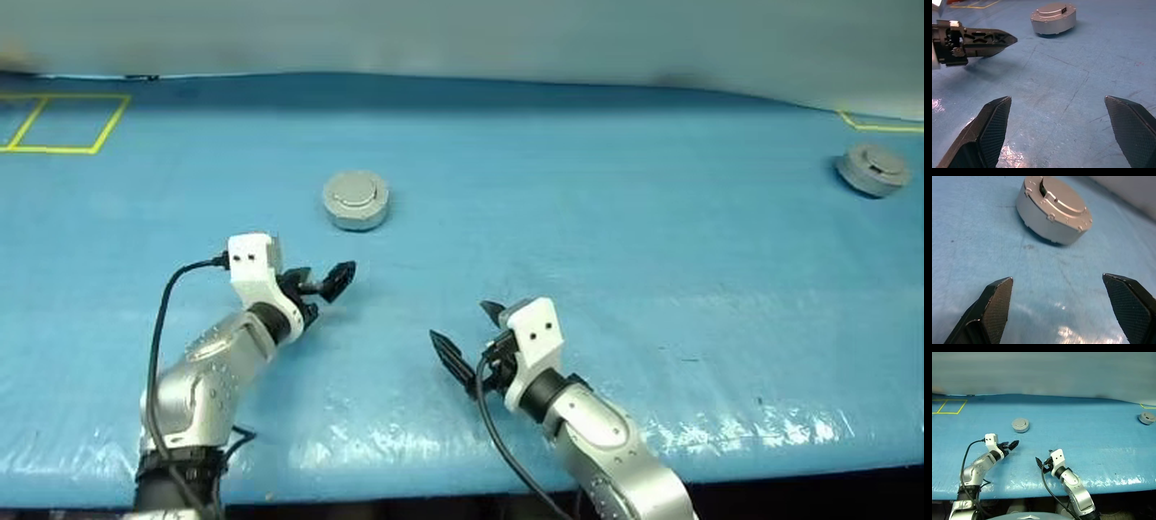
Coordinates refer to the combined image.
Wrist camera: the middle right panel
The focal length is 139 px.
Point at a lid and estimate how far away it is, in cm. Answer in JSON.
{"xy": [1062, 197], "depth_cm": 16.0}
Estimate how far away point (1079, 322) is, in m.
0.134
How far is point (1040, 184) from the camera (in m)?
0.160
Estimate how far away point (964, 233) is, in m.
0.128
